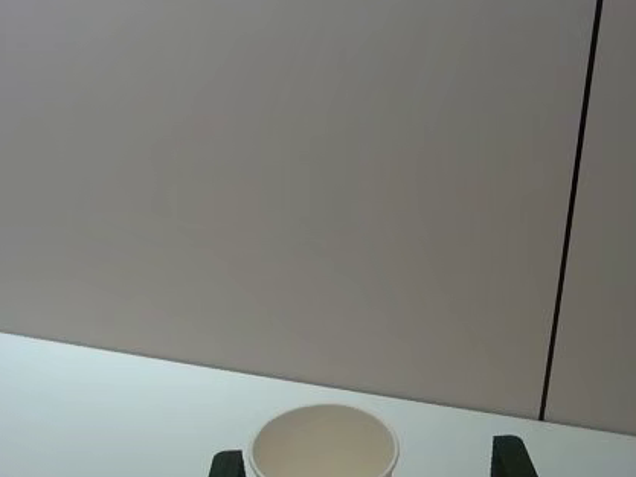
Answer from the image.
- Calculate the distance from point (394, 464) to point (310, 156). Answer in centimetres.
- approx. 29.3 centimetres
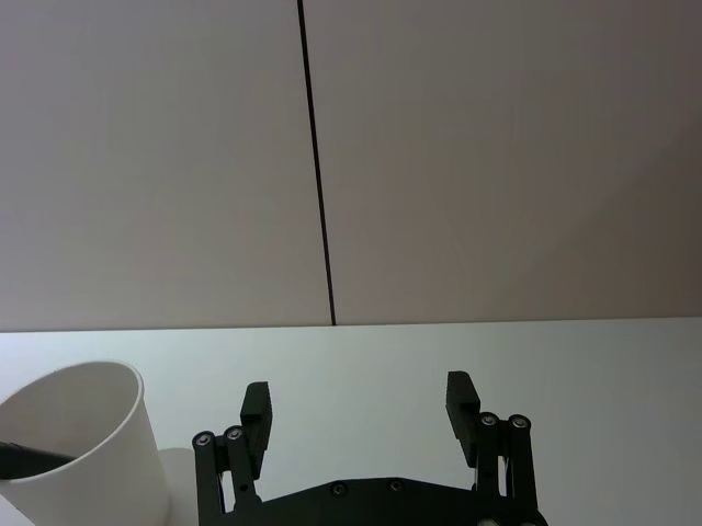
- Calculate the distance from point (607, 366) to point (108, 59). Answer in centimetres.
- approx. 53.1 centimetres
